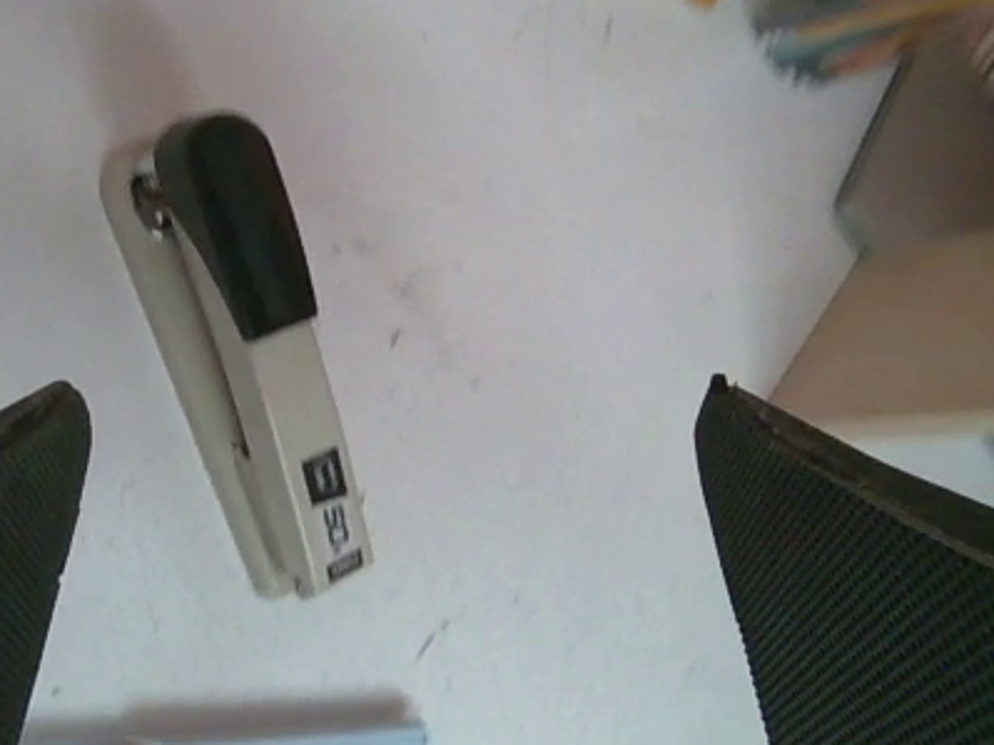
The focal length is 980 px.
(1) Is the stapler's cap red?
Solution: No, the stapler's cap is black.
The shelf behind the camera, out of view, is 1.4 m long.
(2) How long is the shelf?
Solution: The shelf is 1.4 m long.
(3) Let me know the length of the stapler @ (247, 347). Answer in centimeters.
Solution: 14
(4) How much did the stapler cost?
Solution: Can't tell from the photo
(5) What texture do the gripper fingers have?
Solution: Fine ridges
